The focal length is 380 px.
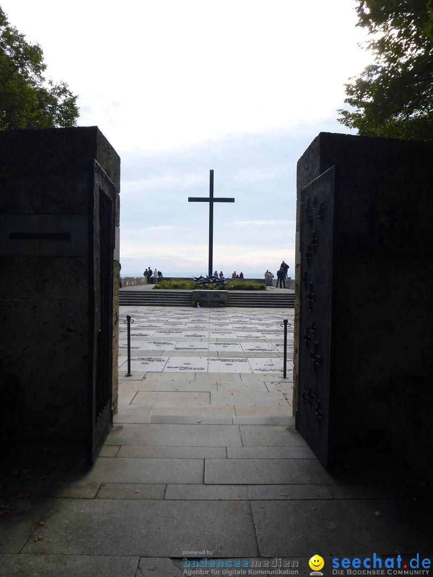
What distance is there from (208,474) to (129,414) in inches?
70.5

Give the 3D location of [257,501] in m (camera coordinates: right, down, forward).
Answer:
(0.32, 1.67, 2.95)

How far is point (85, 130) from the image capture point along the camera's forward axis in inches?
151

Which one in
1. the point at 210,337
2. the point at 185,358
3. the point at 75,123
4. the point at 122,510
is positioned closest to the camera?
the point at 122,510

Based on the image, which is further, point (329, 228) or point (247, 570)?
point (329, 228)

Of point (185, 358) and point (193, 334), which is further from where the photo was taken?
point (193, 334)

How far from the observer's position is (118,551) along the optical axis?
7.79 ft

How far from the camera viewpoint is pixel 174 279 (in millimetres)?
35344

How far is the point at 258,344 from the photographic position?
34.9ft

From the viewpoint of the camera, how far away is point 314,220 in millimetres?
3939

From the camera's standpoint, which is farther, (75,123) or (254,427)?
(75,123)

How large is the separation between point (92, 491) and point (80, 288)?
1.91 meters

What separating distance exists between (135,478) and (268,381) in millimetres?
3764

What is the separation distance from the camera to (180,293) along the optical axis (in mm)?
23688

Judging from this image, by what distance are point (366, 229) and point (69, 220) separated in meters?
3.08

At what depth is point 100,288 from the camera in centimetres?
367

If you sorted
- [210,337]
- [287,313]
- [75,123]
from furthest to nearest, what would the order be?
[287,313]
[75,123]
[210,337]

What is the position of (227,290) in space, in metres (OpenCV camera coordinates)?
(0.74, 0.13, 25.28)

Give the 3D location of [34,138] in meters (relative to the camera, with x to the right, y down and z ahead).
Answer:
(-1.89, -1.56, 3.90)

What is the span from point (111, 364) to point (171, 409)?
125 cm

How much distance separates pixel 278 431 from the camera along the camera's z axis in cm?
435

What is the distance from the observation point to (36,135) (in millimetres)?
3889

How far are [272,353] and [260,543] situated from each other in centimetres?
691
